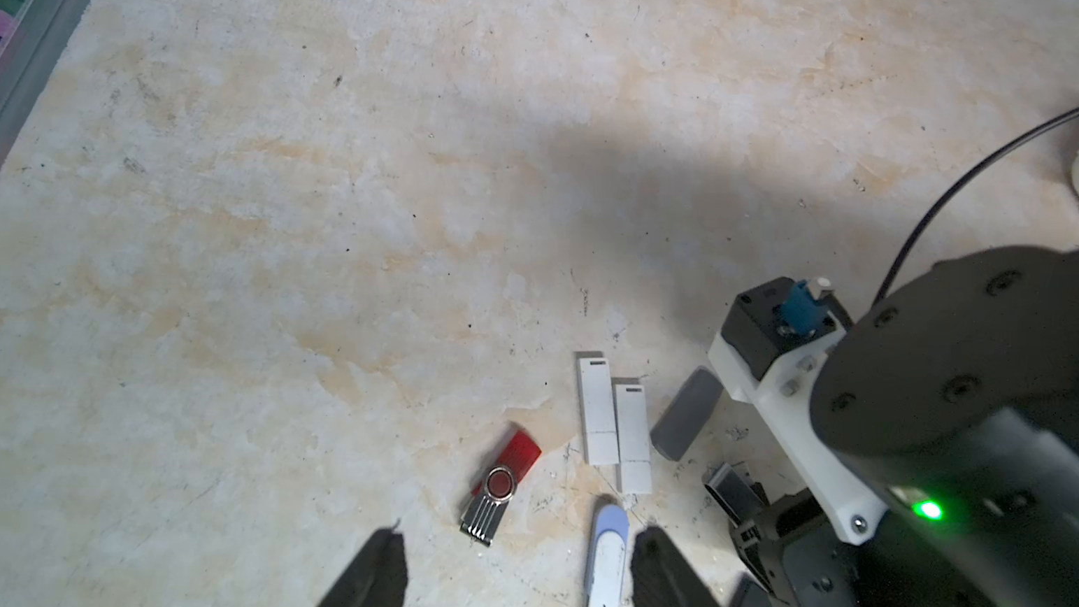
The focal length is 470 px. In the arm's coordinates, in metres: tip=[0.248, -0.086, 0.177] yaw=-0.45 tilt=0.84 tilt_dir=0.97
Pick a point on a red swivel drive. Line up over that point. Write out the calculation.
Red swivel drive: pixel (502, 487)
Spot straight below the gripper: (480, 501)
Gap right in the image ≈ 0.012 m
Gap up in the image ≈ 0.006 m
Image right, in the arm's axes = (cos(yaw), sin(yaw)) = (cos(-0.45), sin(-0.45)) = (0.900, -0.435)
Image up, in the arm's axes = (-sin(yaw), cos(yaw)) = (0.435, 0.900)
Move = gap right × image right + gap up × image up = 0.012 × (0.900, -0.435) + 0.006 × (0.435, 0.900) = (0.013, 0.000) m
Goal = tip + move = (0.248, -0.086) + (0.013, 0.000) = (0.261, -0.086) m
Length of the move = √(0.013² + 0.000²) = 0.013 m
Lined up already (within 0.02 m)? 0.013 < 0.02, so yes
